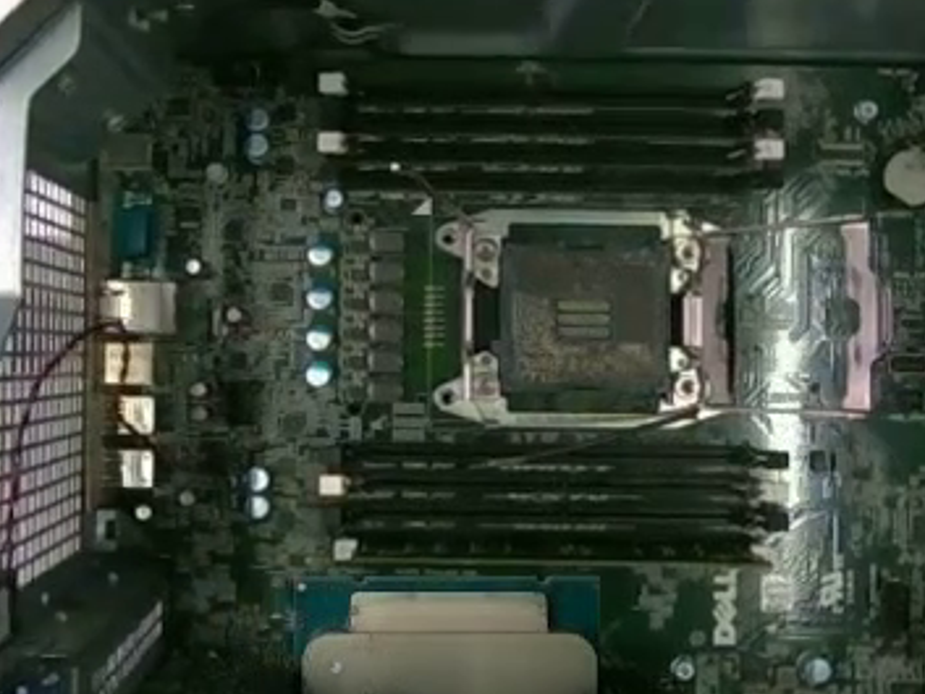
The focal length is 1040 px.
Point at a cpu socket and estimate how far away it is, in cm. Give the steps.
Location: (590, 310)
Edges: (462, 318), (721, 318)
Span in pixels = 721 - 462 = 259 px
Real span ≈ 8.8 cm
Depth = focal length × real span / span in pixels = 1040 × 8.8 / 259 = 35.3 cm
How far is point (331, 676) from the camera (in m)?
0.146
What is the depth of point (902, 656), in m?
0.359
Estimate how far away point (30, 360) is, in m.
0.268
